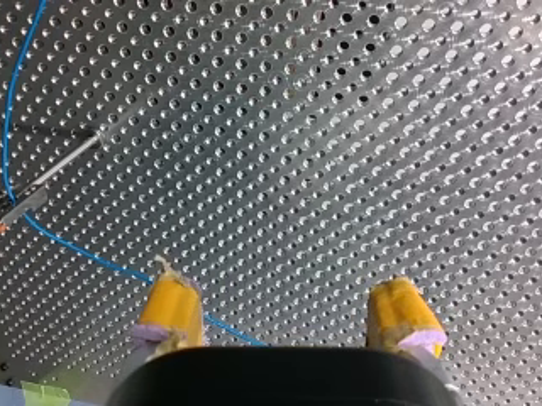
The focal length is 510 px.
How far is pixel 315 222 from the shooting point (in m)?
0.476

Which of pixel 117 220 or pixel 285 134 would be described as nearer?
pixel 285 134

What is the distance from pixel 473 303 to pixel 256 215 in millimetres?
223

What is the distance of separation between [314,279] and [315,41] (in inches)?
9.11

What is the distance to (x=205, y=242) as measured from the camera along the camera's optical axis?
0.516 metres

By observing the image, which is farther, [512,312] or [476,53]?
[512,312]

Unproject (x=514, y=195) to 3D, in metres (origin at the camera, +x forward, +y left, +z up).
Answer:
(0.426, -0.203, 0.006)

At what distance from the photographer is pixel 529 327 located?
19.01 inches

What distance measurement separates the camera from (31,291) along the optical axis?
0.605m

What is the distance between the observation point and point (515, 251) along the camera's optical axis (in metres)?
0.447

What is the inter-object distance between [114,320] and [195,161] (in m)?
0.248

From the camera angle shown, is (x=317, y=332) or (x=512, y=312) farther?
(x=317, y=332)

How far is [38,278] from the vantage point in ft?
1.940

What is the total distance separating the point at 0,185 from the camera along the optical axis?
0.533 m

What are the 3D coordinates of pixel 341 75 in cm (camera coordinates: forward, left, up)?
(40.7, -5.6, 10.1)

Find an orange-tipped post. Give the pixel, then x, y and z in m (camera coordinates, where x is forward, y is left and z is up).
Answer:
(26,207), at (0.368, 0.174, -0.003)

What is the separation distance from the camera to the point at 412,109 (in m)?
0.405

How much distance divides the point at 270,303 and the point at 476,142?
0.262 metres
